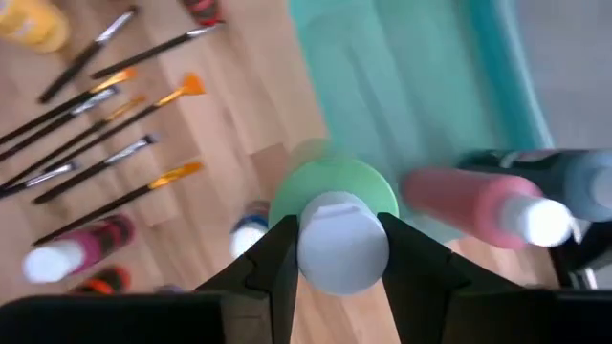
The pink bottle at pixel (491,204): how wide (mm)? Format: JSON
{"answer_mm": 46}
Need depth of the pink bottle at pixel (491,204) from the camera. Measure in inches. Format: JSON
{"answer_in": 7.9}
